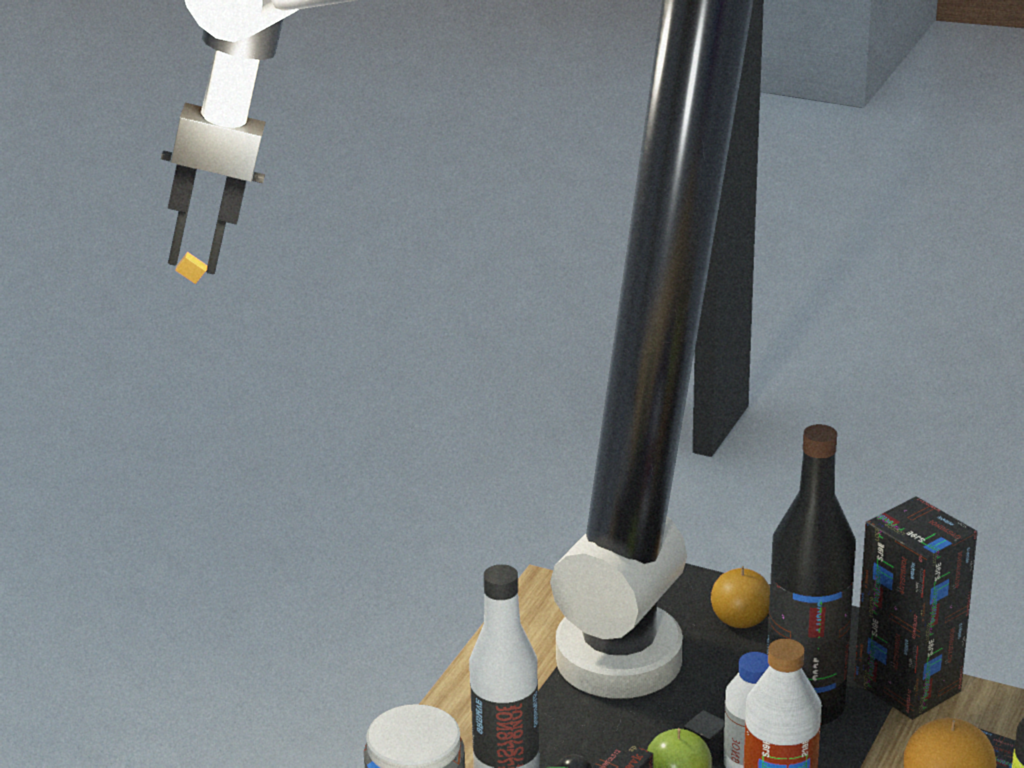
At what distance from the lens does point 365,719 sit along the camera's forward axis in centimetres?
303.4

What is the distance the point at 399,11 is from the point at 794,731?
148.48 inches

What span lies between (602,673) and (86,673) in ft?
4.155

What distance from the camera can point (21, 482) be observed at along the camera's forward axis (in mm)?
3579

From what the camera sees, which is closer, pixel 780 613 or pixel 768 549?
pixel 780 613

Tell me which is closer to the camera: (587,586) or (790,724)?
(790,724)

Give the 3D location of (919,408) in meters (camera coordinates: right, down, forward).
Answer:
(0.690, 0.041, 3.716)

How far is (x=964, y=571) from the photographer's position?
6.628ft

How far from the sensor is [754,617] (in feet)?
7.120

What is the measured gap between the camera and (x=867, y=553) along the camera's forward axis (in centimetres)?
203.7

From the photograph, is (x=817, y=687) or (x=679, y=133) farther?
(x=817, y=687)

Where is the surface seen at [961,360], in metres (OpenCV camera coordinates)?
(0.789, -0.041, 3.853)

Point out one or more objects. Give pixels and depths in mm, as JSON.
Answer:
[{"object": "bottle", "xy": [782, 713], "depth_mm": 1854}, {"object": "box", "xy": [914, 606], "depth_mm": 2008}]

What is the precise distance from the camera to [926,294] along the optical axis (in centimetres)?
406.6

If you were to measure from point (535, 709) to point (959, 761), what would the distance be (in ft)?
1.227

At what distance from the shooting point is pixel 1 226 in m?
4.402

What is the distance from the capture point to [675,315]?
189.6cm

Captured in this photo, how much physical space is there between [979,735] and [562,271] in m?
2.319
